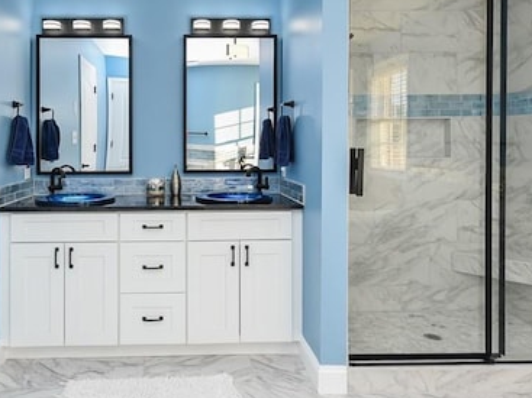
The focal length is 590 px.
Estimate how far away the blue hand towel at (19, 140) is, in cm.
349.1
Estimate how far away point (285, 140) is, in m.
3.66
